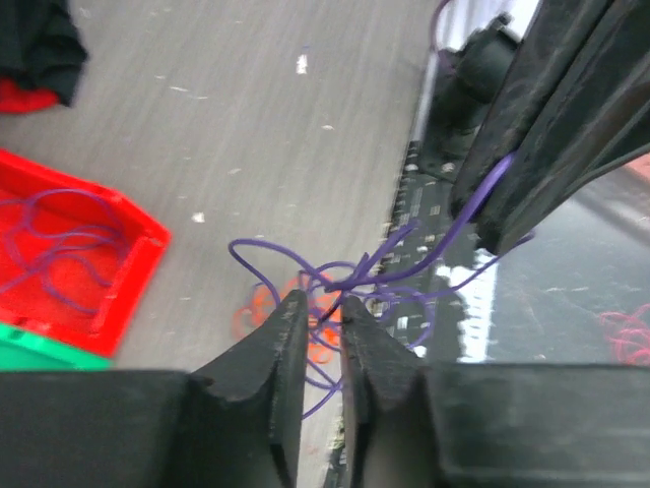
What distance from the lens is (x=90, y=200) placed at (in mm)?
363

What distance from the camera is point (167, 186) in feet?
1.47

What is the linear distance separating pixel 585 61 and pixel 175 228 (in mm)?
412

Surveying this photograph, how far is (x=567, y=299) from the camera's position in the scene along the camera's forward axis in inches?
20.27

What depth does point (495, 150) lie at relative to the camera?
80 millimetres

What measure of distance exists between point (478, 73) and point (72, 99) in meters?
0.41

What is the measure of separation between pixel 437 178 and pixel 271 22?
0.924 feet

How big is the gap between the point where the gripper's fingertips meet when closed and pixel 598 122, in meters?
0.10

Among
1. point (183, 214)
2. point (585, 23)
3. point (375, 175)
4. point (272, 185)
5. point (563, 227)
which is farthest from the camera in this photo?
point (563, 227)

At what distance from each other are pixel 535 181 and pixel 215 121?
0.45 meters

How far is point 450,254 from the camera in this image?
497 millimetres

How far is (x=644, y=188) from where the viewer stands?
1.973 feet

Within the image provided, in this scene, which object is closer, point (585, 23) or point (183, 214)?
point (585, 23)

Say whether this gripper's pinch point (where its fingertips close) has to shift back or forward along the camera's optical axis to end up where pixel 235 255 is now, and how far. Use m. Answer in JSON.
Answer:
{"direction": "forward", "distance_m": 0.290}

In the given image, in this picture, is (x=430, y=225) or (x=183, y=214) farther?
(x=430, y=225)

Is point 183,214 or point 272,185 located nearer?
point 183,214

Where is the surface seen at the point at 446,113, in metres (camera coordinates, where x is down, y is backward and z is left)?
(-0.159, -0.534, -0.148)

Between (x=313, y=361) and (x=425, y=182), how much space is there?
24.7cm

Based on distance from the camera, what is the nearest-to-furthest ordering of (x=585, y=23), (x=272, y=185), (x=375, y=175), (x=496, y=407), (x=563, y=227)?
(x=496, y=407)
(x=585, y=23)
(x=272, y=185)
(x=375, y=175)
(x=563, y=227)

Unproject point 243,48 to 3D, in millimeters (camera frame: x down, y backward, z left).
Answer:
(-233, -523, 97)

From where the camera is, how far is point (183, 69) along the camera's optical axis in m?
0.49

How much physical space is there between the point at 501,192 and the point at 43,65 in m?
0.49

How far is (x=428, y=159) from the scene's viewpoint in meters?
0.53

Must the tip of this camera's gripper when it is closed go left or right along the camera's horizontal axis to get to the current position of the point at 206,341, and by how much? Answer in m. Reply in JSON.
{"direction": "left", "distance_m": 0.109}

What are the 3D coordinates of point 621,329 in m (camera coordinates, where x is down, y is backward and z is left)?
(0.103, -0.519, -0.356)

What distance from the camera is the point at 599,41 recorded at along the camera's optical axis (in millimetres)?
69

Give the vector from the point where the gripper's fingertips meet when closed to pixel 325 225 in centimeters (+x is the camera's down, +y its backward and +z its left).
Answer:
(-3.9, -32.6, -0.2)
